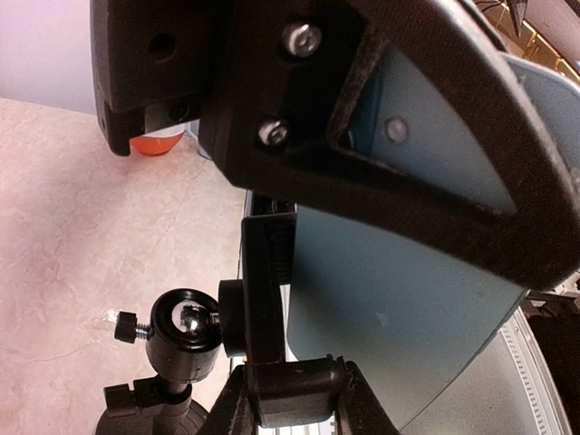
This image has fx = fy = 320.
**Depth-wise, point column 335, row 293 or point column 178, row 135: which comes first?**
point column 335, row 293

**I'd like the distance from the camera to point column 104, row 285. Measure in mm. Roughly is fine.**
307mm

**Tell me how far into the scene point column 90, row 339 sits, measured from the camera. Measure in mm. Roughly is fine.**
257mm

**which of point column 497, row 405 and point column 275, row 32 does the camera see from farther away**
point column 497, row 405

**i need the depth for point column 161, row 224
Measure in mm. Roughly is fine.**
408mm

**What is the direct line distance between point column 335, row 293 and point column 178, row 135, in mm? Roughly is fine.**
467mm

